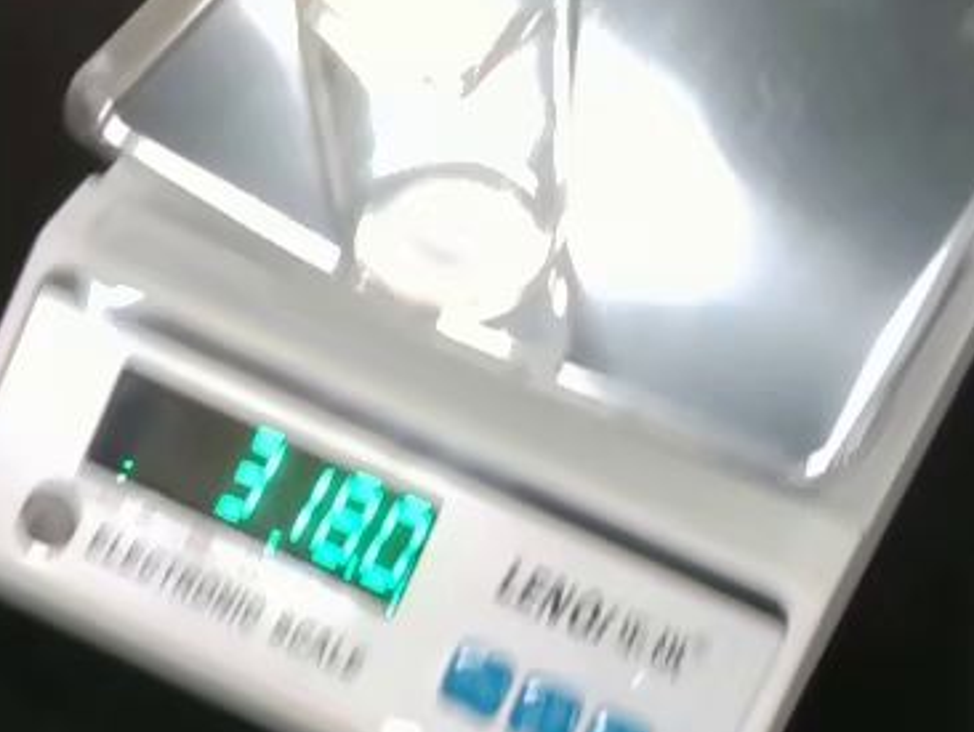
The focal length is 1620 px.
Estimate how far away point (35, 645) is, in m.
0.368
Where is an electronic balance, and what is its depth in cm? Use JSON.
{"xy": [517, 421], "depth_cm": 33.8}
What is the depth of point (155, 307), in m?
0.349
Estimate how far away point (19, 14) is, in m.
0.446
